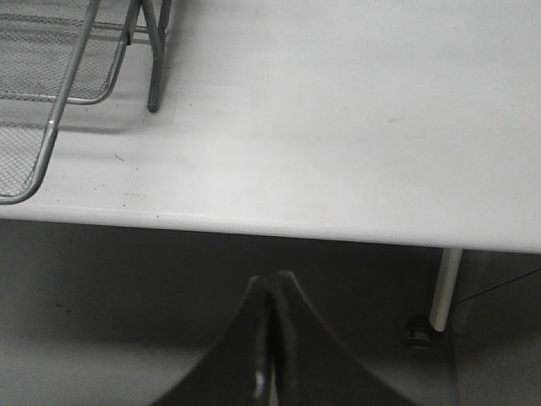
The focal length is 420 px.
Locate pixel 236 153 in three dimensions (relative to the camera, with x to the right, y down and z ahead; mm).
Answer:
(-30, -38, 399)

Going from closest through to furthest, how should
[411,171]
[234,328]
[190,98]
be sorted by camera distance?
[234,328]
[411,171]
[190,98]

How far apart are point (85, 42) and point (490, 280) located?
76.3 centimetres

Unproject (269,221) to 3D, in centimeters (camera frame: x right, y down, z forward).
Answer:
(0.1, 2.5, 37.2)

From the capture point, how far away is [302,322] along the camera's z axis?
85 mm

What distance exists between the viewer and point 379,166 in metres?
0.40

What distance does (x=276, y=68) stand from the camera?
1.452 feet

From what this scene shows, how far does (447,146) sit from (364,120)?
8.3cm

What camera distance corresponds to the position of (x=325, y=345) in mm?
76

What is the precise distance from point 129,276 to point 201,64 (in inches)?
30.18

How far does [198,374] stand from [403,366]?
1.06 metres

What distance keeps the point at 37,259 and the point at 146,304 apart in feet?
1.03

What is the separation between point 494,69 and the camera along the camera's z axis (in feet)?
1.48

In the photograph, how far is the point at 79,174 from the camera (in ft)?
1.26

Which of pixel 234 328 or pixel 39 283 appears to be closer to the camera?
pixel 234 328

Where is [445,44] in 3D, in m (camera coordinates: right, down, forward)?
(0.196, -0.164, 0.463)

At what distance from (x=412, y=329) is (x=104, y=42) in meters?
0.93

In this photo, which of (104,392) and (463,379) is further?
(104,392)

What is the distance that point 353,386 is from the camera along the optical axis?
0.06 metres

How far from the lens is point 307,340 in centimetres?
7.8

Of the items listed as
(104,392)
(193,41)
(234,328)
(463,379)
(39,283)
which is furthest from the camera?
(39,283)

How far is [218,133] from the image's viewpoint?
1.336ft
